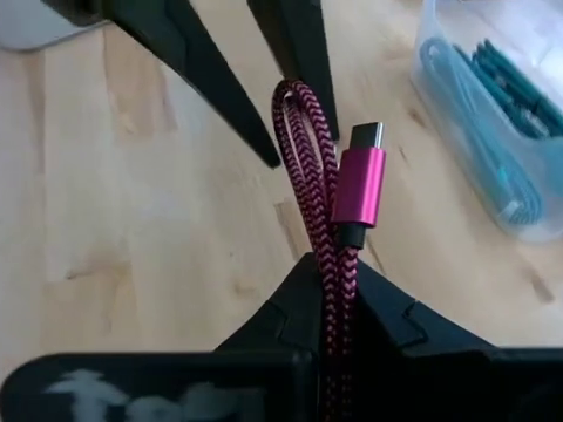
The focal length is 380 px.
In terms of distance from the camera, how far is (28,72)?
12.03 inches

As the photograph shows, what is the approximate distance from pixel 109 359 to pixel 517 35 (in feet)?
1.430

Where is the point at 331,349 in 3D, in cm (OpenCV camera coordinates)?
(1.0, 2.8, 7.7)

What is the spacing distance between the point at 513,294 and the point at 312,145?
0.172 metres

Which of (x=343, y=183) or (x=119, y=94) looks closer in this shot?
(x=343, y=183)

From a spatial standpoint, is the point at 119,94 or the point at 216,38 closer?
the point at 119,94

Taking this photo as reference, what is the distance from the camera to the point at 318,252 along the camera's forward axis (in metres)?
0.089

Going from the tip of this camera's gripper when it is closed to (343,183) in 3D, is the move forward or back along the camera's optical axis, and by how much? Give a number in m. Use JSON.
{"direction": "back", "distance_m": 0.022}

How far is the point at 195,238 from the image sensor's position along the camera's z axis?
0.742ft

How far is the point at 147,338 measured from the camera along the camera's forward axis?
0.194 meters

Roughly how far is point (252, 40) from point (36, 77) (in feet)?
0.568

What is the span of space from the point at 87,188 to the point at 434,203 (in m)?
0.220

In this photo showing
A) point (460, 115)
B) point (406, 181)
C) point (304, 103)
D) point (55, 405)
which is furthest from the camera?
point (460, 115)

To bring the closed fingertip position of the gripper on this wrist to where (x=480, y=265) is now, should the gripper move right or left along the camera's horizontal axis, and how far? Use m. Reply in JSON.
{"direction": "right", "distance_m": 0.100}

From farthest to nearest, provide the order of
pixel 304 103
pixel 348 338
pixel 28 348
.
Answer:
pixel 28 348 > pixel 304 103 > pixel 348 338

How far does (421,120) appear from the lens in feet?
0.934

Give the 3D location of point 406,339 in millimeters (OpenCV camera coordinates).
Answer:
(21, 21, 62)

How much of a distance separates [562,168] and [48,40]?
1.239 ft

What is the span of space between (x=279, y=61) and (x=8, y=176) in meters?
0.216

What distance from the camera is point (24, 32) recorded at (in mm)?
310

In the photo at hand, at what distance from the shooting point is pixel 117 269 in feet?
0.704

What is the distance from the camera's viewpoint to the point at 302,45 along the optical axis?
106 millimetres

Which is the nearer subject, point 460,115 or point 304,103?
point 304,103

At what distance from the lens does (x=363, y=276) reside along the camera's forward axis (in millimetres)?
93

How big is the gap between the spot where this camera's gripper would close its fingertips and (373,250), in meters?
0.120

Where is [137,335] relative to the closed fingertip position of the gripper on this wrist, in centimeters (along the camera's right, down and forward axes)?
(-8.8, 4.4, 8.6)

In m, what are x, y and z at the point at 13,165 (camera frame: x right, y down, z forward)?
(-0.173, -0.029, 0.254)
